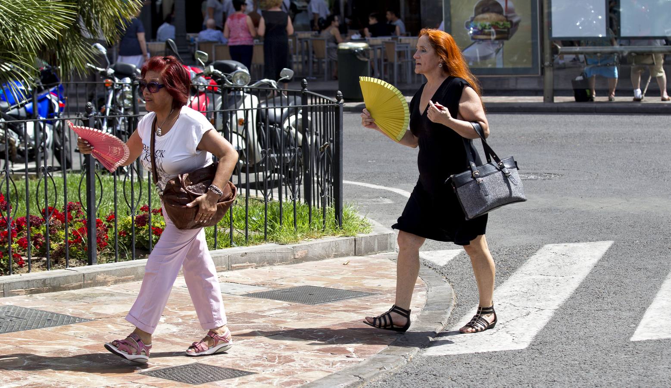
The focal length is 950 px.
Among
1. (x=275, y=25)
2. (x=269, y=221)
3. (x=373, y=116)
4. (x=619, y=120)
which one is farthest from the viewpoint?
(x=275, y=25)

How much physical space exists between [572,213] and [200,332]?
4775 millimetres

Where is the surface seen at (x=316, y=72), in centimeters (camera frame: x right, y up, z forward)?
(-54, 348, 2722)

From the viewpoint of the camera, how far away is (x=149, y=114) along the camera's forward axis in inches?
201

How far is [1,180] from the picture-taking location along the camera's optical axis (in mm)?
6699

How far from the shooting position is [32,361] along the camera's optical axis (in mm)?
4938

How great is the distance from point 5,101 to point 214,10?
18.6 meters

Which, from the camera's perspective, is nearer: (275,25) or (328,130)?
(328,130)

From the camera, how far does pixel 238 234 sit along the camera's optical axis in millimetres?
7879

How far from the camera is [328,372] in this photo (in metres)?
4.78

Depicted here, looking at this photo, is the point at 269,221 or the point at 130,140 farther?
the point at 269,221

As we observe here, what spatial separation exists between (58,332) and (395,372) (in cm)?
203

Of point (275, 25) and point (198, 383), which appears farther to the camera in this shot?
point (275, 25)

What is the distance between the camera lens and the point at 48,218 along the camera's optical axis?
22.0 ft

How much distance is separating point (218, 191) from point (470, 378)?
157 centimetres

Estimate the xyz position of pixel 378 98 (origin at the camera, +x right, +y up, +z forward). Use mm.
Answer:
(252, 561, 5555)

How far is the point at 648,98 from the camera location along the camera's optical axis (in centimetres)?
1939

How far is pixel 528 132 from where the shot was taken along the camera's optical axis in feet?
49.9

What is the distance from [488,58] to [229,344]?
16460 mm

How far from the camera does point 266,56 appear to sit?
20312 millimetres

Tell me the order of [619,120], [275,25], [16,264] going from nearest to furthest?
[16,264]
[619,120]
[275,25]

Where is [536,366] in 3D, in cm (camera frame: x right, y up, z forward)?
(103, -88, 485)

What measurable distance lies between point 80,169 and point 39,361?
24.5 ft
